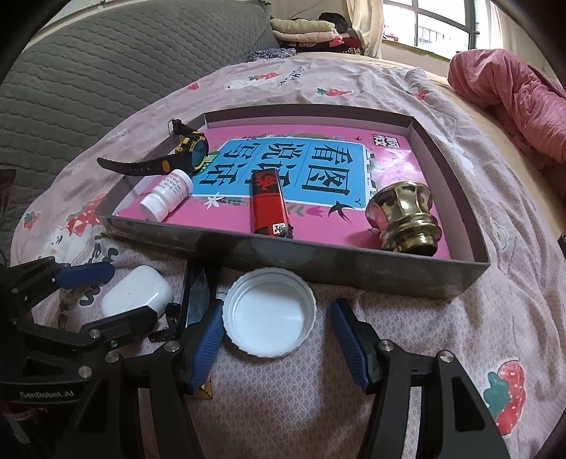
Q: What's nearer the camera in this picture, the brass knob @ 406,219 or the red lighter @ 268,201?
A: Should be the brass knob.
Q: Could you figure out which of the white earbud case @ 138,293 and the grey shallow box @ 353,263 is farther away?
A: The white earbud case lies farther out.
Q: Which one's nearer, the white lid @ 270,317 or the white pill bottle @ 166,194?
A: It's the white lid.
